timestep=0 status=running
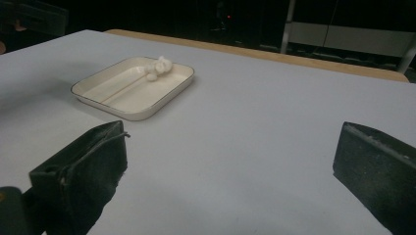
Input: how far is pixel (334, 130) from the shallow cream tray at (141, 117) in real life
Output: 23.5 centimetres.
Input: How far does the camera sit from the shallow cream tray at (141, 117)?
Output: 26.9 centimetres.
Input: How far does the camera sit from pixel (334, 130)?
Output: 25.0 centimetres.
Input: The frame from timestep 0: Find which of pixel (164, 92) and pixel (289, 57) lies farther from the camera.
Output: Pixel (289, 57).
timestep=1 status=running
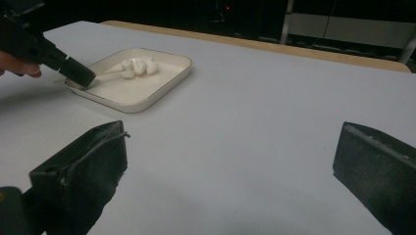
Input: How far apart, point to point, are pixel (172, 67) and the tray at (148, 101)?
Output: 11.7 centimetres.
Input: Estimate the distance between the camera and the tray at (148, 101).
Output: 26.7 centimetres.
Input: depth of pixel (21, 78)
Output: 35.5 centimetres.
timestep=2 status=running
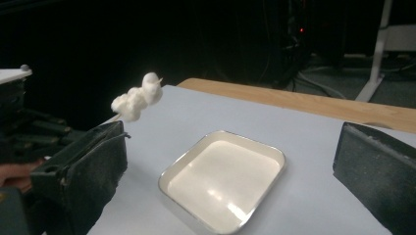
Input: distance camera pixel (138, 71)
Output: 124.8 centimetres.
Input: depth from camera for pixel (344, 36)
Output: 140.0 centimetres.
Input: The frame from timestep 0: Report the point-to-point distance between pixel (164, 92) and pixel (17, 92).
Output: 24.6 centimetres.
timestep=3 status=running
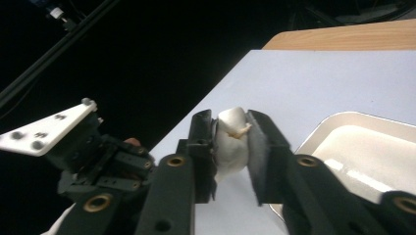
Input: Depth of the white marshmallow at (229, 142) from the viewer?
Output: 9.5 centimetres.
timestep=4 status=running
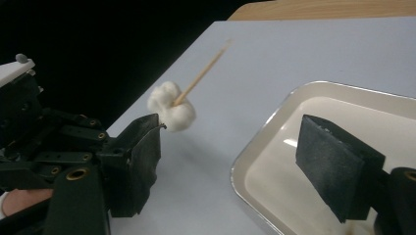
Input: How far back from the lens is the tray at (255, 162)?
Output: 22.8 centimetres.
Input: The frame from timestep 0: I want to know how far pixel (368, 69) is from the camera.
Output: 41.8 centimetres.
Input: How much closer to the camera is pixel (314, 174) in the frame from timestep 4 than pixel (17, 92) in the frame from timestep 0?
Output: 25.7 centimetres.
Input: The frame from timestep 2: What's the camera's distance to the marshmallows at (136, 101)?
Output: 19.6 centimetres.
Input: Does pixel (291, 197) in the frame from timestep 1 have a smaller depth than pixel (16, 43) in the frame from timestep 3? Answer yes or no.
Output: Yes.
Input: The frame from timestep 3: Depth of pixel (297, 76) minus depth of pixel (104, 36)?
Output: -57.0 centimetres.
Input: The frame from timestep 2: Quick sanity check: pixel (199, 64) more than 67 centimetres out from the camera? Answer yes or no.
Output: Yes.
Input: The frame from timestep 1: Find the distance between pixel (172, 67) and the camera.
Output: 36.4 centimetres.
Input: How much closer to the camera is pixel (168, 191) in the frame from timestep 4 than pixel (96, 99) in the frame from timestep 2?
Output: 84.2 centimetres.
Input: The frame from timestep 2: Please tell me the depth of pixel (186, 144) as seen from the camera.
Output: 40.8 centimetres.
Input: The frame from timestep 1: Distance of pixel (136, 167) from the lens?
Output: 20.4 centimetres.
